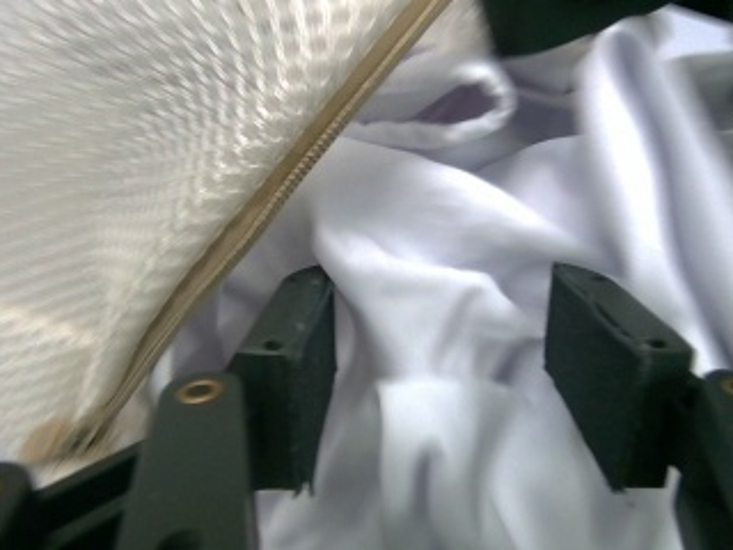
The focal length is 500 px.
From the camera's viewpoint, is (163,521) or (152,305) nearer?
(163,521)

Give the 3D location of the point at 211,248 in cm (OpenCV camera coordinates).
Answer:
(-3.0, -0.5, 9.8)

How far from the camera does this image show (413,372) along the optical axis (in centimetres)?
11.1

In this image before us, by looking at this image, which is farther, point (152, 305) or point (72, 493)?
point (152, 305)

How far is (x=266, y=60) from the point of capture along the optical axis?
0.279 feet

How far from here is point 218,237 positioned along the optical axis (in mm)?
97

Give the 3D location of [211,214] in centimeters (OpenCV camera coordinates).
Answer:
(-2.9, -1.1, 9.5)

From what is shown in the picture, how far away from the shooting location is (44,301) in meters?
0.124

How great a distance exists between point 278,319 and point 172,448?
3.1cm

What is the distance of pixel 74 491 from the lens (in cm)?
6.4

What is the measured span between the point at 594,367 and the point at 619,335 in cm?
1.0

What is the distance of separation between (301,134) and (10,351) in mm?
94

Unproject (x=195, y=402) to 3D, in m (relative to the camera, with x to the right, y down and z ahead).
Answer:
(-0.022, 0.017, 0.067)

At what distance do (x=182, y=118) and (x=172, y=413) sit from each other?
0.056 meters

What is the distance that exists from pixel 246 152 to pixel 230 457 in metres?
0.055

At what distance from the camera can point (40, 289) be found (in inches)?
4.89

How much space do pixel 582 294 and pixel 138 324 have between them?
8.9 centimetres

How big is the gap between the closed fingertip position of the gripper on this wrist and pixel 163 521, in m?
0.074

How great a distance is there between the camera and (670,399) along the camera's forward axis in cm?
7.0

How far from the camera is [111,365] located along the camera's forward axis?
110 millimetres

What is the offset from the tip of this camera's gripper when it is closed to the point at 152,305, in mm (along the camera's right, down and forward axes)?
(-59, -1, -9)

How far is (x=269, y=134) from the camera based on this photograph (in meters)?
0.090
